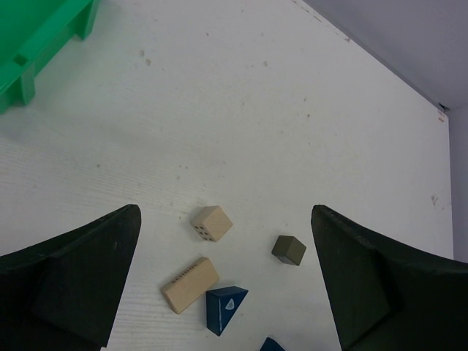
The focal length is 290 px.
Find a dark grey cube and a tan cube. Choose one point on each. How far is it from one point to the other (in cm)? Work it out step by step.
Dark grey cube: at (289, 249), depth ~ 37.0 cm
Tan cube: at (211, 223), depth ~ 31.2 cm
Offset in the image plane ~ 10.6 cm
Depth offset = 37.0 - 31.2 = 5.8 cm
Straight-line distance = sqrt(offset in the image plane**2 + depth offset**2) = sqrt(10.6**2 + 5.8**2) = 12.1 cm
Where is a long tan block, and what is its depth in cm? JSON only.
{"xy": [190, 284], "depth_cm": 30.5}
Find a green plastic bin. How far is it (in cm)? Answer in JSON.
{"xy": [44, 44], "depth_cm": 20.4}
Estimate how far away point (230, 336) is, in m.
0.339
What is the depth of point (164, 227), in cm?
31.2
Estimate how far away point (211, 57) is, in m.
0.374
